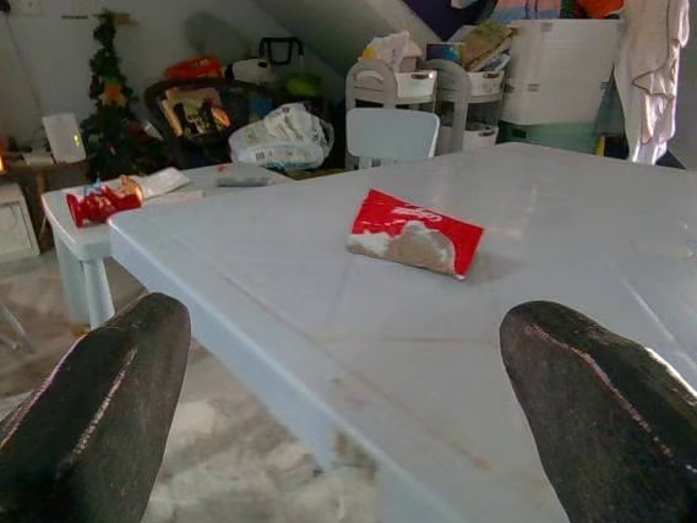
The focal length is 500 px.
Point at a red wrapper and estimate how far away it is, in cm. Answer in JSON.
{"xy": [393, 229], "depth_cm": 41.5}
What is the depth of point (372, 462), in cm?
22.5
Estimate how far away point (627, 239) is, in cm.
47.5
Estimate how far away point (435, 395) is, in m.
0.262
